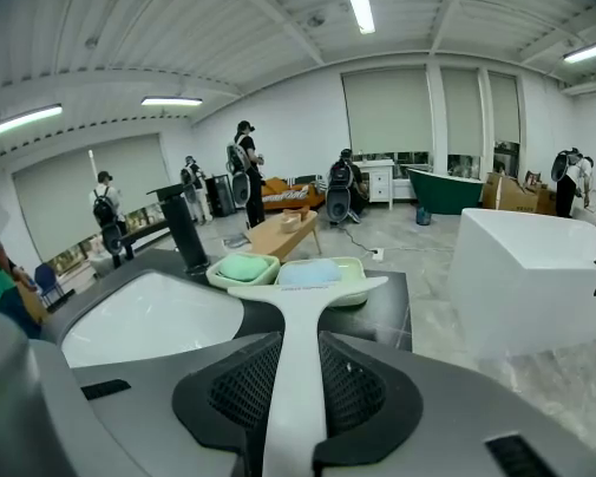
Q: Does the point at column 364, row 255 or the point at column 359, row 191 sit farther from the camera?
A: The point at column 359, row 191.
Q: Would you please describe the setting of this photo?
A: It is a large indoor room with white walls, a ribbed ceiling, strip lights and a grey tiled floor.
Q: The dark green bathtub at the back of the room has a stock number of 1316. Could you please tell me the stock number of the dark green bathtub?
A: 1316
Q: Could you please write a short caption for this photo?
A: A pale squeegee-like tool points towards two small dishes in a bright room where several people are working.
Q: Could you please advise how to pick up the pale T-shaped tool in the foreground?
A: Grip it firmly around its long handle and keep the wide, thin end clear of the nearby dishes.
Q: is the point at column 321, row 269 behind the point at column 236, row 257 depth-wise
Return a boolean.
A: False
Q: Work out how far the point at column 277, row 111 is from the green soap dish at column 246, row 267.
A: About 13.3 feet.
